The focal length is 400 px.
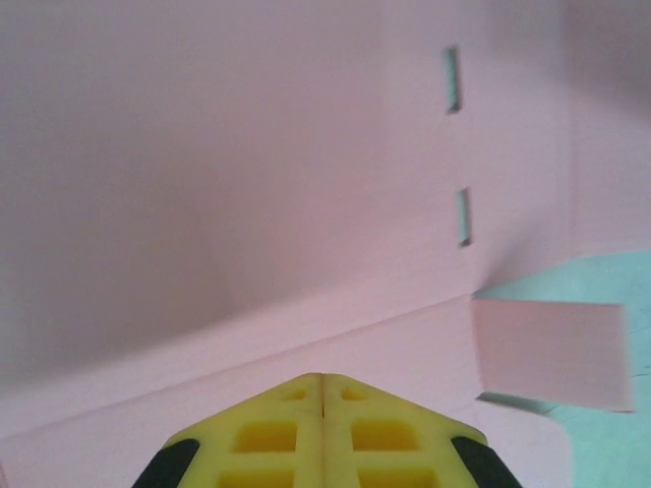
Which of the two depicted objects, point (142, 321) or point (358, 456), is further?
point (142, 321)

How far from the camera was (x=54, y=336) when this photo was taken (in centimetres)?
10.2

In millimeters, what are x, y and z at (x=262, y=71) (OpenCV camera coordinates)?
(-16, -48, 109)

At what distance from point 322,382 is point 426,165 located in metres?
0.080

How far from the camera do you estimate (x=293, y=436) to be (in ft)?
0.234

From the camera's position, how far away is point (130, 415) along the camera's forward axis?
0.111 meters

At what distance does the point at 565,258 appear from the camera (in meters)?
0.157

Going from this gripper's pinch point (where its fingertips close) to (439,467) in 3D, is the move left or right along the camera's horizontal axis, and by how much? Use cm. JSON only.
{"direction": "right", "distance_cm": 1.6}

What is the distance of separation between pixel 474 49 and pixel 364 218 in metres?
0.067

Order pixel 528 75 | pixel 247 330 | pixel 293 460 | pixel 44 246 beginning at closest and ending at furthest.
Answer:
1. pixel 293 460
2. pixel 44 246
3. pixel 247 330
4. pixel 528 75

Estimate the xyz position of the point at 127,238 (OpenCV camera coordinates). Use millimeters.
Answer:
(-50, -2, 104)

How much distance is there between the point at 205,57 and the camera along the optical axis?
0.341 ft

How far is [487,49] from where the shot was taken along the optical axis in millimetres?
132

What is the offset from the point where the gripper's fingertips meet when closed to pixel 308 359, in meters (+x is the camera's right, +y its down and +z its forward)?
(-0.004, 0.001, 0.034)

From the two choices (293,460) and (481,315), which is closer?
(293,460)

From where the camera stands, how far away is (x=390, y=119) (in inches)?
4.86

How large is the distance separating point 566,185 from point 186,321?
14.5cm

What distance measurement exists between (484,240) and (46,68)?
0.139m

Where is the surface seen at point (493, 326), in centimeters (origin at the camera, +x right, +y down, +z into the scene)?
(6.5, 3.1, 14.9)

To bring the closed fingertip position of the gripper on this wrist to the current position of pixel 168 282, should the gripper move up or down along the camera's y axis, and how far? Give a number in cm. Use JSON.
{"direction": "up", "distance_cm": 2.5}

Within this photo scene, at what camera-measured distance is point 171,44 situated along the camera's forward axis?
0.101 meters

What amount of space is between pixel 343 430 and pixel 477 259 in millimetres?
97

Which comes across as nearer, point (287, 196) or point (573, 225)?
point (287, 196)

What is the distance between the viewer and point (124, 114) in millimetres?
100

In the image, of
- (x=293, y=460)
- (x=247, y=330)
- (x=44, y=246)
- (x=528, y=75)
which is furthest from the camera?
(x=528, y=75)

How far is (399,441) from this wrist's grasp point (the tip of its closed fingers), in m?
0.025

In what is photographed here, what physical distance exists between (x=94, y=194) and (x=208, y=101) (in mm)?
38
